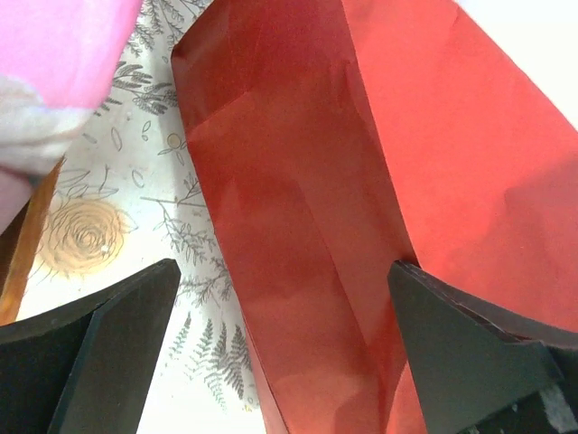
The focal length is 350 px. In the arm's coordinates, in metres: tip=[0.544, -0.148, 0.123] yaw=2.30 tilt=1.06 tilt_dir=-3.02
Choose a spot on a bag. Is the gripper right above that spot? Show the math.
Bag: at (366, 135)
Where the gripper would land: (165, 242)
Error right in the picture: about 0.015 m
Error up in the picture: about 0.053 m
Picture right, in the arm's axes = (cos(yaw), sin(yaw)) = (cos(2.30), sin(2.30)) = (-0.666, 0.746)
Picture up, in the arm's axes = (-sin(yaw), cos(yaw)) = (-0.746, -0.666)
Move = error right * picture right + error up * picture up = 0.015 * (-0.666, 0.746) + 0.053 * (-0.746, -0.666) = (-0.050, -0.024) m
Target = tip + move = (0.544, -0.148) + (-0.050, -0.024) = (0.494, -0.172) m
Distance to move = sqrt((-0.050)^2 + (-0.024)^2) = 0.055 m
Lined up (within 0.02 m)? 0.055 >= 0.02, so no
